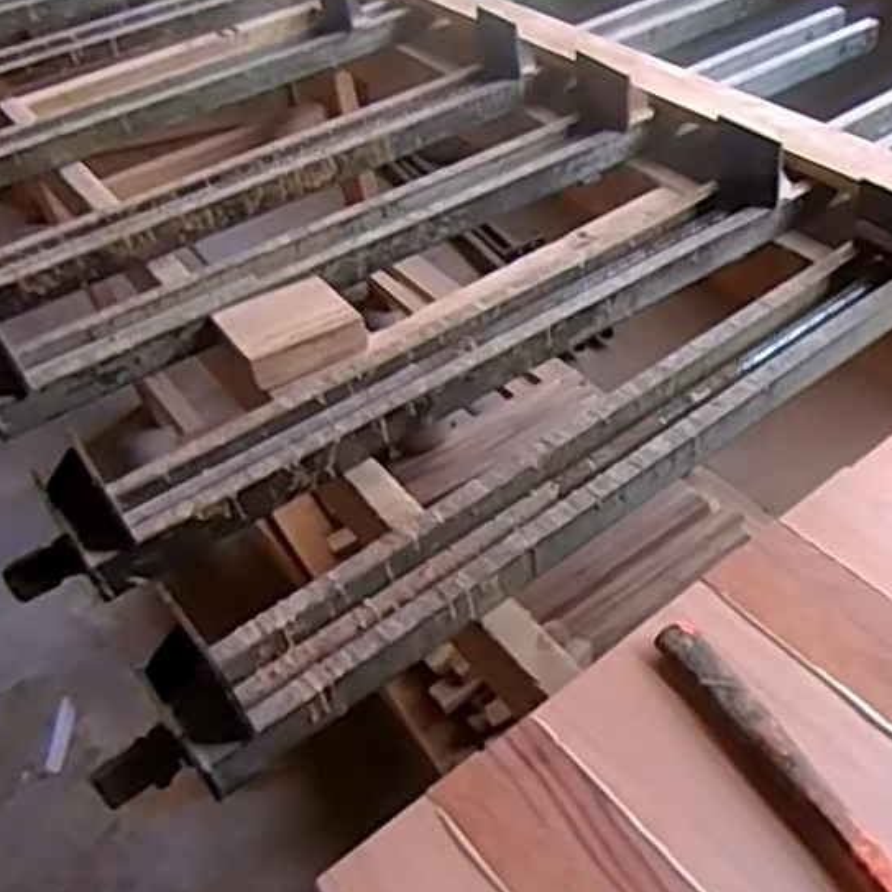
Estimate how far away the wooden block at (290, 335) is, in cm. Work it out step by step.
Edges: (229, 367), (353, 307)
Actual size ≈ 17.0 cm
Apparent size = √((353 − 229)² + (367 − 307)²) = 138 px
Focal length ≈ 1000 px
Depth = focal length × actual size / apparent size = 1000 × 17.0 / 138 = 123.2 cm
